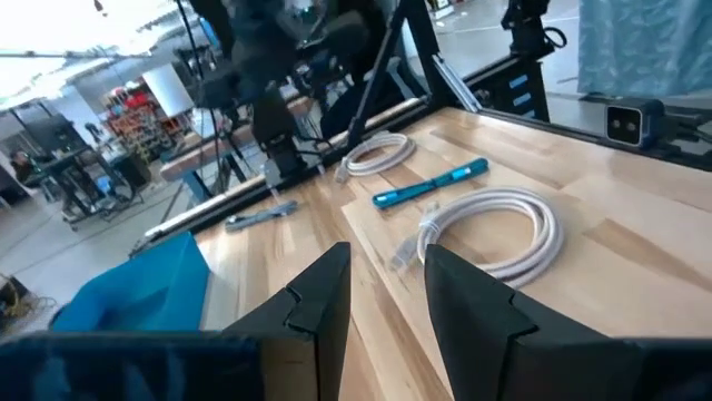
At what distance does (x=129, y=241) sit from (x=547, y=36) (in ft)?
12.380

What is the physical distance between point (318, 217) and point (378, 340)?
0.947 feet

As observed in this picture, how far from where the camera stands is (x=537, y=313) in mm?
65

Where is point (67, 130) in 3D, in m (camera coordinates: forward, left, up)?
(4.291, 3.508, 0.874)

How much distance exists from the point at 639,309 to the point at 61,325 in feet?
2.123

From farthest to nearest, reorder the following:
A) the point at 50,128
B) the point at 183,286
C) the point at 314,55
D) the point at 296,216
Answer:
the point at 50,128
the point at 296,216
the point at 183,286
the point at 314,55

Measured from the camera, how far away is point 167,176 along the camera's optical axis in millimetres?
1631

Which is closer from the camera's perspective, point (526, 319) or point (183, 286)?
point (526, 319)

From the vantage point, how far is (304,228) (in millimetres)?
574

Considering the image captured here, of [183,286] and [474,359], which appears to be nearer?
[474,359]

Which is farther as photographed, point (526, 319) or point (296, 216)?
point (296, 216)

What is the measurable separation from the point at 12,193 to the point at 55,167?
773 millimetres

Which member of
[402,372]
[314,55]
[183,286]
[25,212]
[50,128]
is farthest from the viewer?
[25,212]

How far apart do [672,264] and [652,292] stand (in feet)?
0.110

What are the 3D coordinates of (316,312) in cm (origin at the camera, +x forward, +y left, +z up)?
(6.5, 0.8, -2.0)

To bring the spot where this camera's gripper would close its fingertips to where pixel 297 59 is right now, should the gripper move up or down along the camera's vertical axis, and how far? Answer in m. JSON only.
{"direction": "up", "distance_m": 0.174}

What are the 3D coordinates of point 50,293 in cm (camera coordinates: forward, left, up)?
(308.0, 266.2, -77.8)

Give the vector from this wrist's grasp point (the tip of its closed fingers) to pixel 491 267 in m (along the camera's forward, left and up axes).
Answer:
(0.219, -0.112, -0.040)

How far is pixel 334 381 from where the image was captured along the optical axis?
0.080 metres

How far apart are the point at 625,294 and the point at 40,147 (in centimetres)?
564.7

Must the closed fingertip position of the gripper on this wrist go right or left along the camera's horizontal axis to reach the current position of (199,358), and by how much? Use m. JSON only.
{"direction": "left", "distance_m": 0.025}

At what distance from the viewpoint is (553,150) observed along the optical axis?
1.555 feet

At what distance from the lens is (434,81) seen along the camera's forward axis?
76.4 cm

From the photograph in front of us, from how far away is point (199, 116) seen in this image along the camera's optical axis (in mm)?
1993

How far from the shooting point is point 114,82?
14.145 feet

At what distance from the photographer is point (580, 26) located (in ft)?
7.332

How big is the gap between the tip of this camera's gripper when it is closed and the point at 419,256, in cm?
28.0
